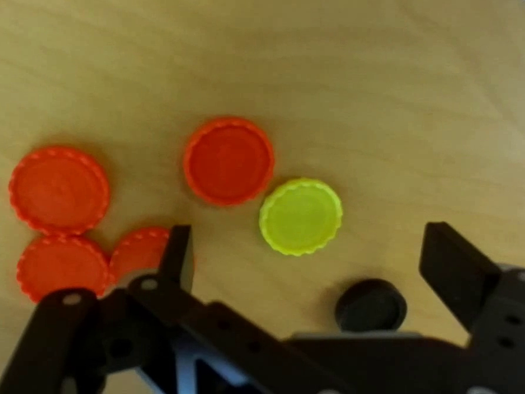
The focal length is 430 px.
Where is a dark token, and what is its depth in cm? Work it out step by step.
Location: (370, 306)
Edges: (335, 305), (406, 305)
Span in pixels = 406 − 335 = 71 px
Real span ≈ 3.1 cm
Depth = focal length × real span / span in pixels = 430 × 3.1 / 71 = 18.8 cm
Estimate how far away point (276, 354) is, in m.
0.08
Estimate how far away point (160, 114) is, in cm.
14.3
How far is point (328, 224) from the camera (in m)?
0.17
